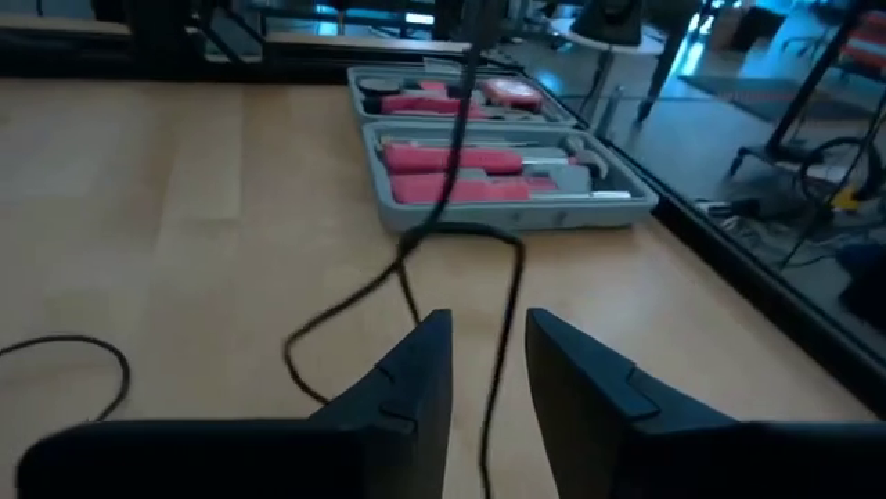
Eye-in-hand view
Q1. whats the distance gripper tips -> the grey tray at (540, 214)
A1. around 8.0 in

Q2. Project the fingertip-to-tool case at (528, 189) vector onto the approach axis: how long is it?
A2. around 8.2 in

Q3. How far should the hand move laterally to line up with the tool case at (528, 189)?
A3. right: 1.8 in

